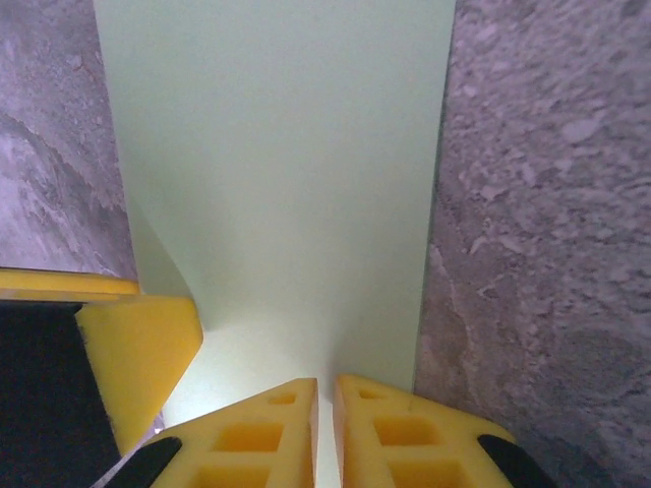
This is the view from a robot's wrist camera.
| the spot at (8, 316) range from camera (meters) | 0.076 |
| distance camera to the spot at (369, 285) (meters) | 0.079 |
| the spot at (264, 102) z distance from camera (meters) | 0.084 |
| lens-to-spot at (450, 351) distance (meters) | 0.071 |
| estimated 3D distance, the spot at (450, 351) to the spot at (264, 102) (meters) | 0.062 |
